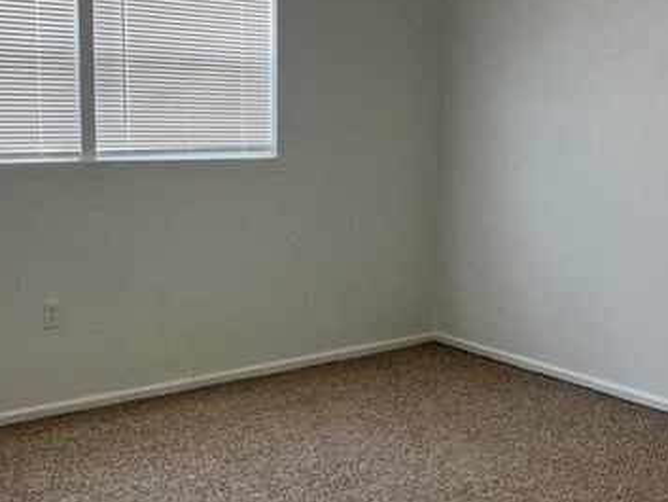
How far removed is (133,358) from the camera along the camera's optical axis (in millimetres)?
3984

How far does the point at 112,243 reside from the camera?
385 cm

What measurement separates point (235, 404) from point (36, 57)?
1.68 meters

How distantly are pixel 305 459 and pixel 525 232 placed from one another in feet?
5.83

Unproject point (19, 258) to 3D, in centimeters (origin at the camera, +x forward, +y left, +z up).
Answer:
(362, 127, -3)

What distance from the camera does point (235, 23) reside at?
4.08 m

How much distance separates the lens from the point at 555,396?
160 inches

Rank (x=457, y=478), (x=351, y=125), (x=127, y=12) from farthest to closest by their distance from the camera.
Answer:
1. (x=351, y=125)
2. (x=127, y=12)
3. (x=457, y=478)

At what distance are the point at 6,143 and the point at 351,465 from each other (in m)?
1.85

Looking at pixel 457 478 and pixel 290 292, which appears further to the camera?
pixel 290 292

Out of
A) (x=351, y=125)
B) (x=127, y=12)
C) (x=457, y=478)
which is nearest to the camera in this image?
(x=457, y=478)

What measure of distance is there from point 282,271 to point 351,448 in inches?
46.2

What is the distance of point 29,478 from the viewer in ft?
10.4

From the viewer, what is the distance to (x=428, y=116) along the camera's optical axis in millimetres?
4798

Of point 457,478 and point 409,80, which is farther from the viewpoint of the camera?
point 409,80

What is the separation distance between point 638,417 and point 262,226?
1899 millimetres

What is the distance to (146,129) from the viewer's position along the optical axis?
3905mm

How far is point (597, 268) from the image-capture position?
4123 mm

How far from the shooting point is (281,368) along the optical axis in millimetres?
4421

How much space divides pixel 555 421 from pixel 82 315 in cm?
205

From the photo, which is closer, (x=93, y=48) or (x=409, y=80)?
(x=93, y=48)

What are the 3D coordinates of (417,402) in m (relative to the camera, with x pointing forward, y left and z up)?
(3.97, -0.37, -0.67)

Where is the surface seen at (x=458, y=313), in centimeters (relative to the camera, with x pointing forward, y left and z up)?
(486, -68, -34)
